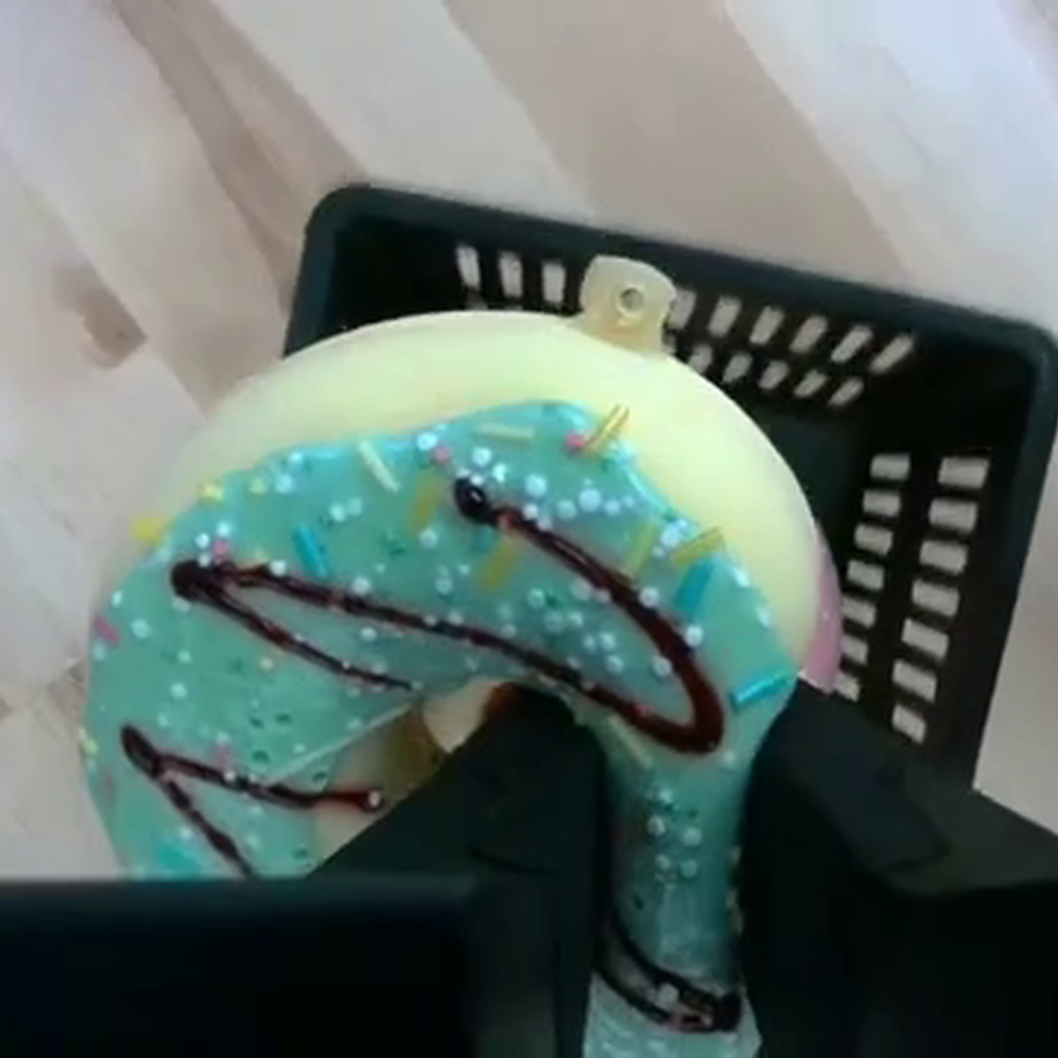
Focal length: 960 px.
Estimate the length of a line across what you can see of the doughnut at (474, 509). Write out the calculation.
Actual size: about 6.1 cm
Opposite edges: (117, 550), (790, 694)
Size in pixels = sqrt((790 - 117)^2 + (694 - 550)^2) = 688 px
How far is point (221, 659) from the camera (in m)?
0.086
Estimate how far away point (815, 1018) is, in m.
0.070
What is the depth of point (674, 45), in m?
0.189
